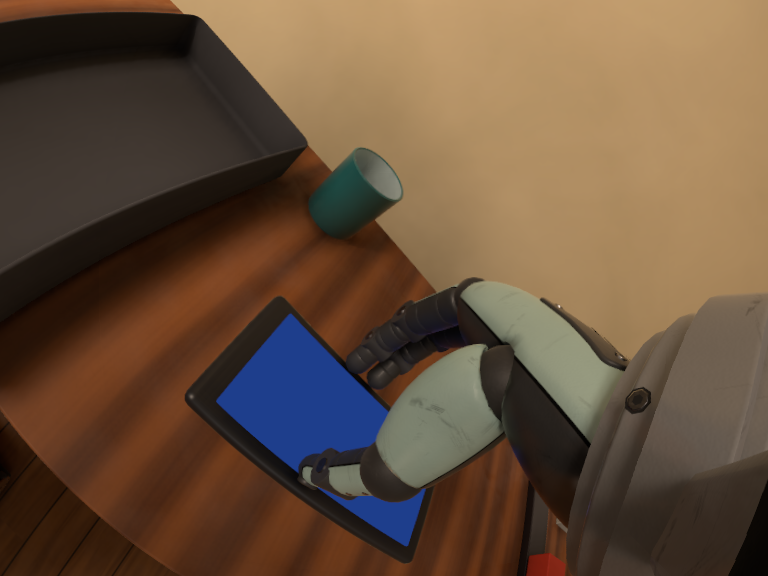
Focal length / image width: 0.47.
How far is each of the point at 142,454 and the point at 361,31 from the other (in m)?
0.66

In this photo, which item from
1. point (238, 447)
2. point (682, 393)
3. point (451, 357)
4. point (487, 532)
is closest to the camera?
point (682, 393)

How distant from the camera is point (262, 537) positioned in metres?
0.17

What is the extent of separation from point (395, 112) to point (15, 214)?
1.907ft

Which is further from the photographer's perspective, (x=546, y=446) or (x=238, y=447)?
(x=238, y=447)

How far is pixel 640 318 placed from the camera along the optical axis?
2.081 ft

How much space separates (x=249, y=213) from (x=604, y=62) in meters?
0.57

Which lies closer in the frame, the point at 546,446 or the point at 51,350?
the point at 546,446

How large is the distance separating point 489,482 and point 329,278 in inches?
11.16

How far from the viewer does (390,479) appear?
0.08 metres

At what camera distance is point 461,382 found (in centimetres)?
7.5

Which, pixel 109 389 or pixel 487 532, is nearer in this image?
pixel 109 389

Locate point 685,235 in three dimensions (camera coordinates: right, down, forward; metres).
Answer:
(0.571, -0.099, 0.516)

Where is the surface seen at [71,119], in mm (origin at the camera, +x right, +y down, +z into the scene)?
(-242, -130, 185)

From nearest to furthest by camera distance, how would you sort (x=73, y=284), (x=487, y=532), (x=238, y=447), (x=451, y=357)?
(x=451, y=357), (x=238, y=447), (x=73, y=284), (x=487, y=532)

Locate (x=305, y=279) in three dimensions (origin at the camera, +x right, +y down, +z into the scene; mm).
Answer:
(-67, -7, 307)

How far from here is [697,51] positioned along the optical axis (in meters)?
0.35

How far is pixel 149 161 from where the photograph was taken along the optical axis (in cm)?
23.1

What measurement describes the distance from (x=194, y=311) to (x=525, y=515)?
0.44 meters

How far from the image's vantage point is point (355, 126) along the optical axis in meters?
0.63

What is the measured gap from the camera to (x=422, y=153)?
2.028ft

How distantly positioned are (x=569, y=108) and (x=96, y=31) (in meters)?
0.64

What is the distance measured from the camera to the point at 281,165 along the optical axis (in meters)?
0.31
